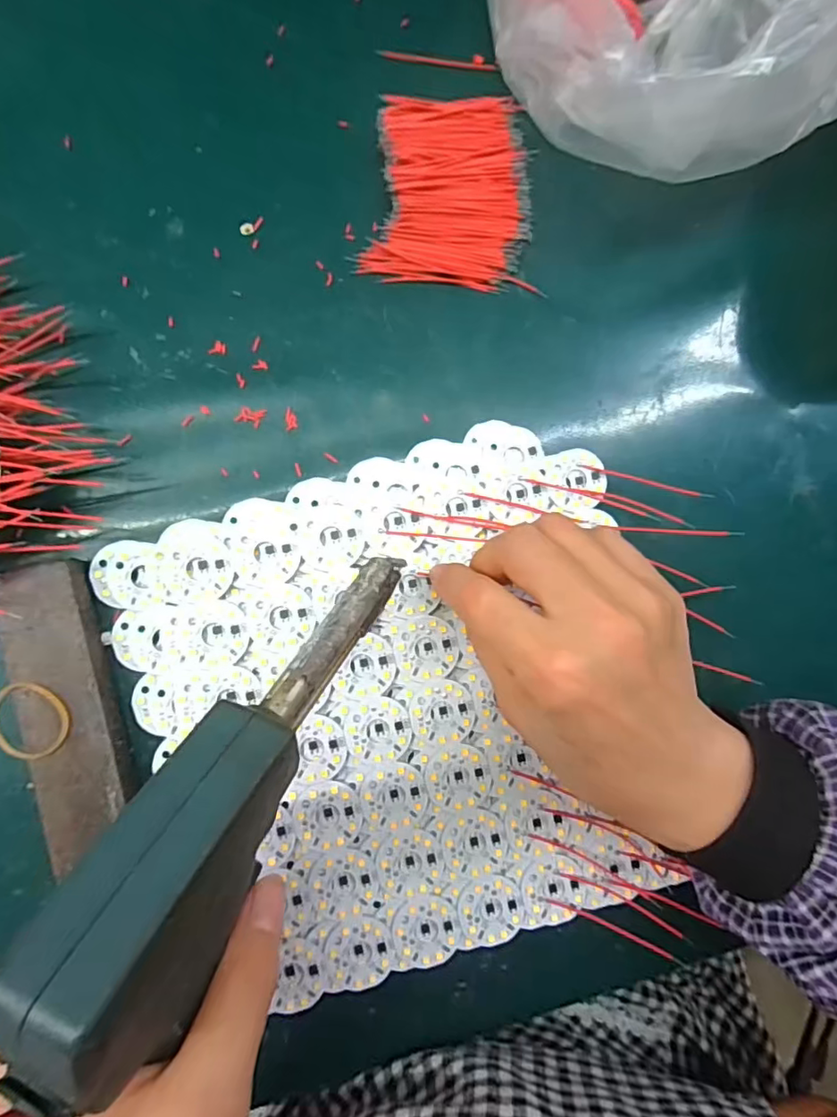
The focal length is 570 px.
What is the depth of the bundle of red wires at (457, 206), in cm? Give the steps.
Endpoints: (481, 97), (482, 292)
Real size ≈ 9.8 cm
Size in the image = √((482 - 481)² + (292 - 97)²) = 195 px
Depth = focal length × real size / size in the image = 570 × 9.8 / 195 = 28.6 cm
